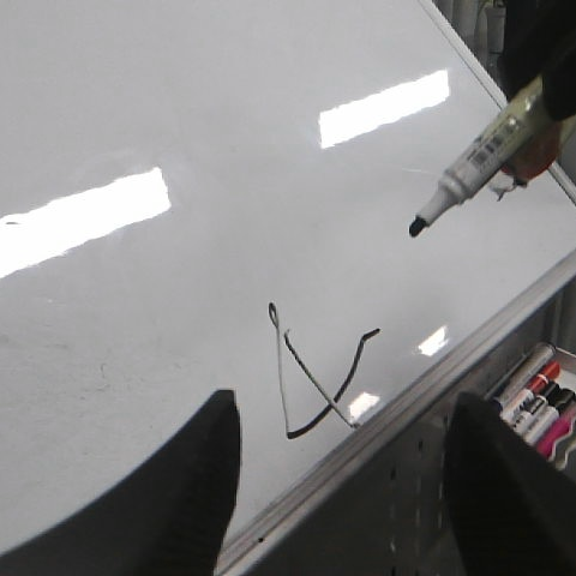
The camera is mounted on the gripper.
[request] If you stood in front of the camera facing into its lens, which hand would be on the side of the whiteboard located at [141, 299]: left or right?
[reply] right
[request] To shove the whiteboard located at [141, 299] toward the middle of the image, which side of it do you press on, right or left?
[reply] left
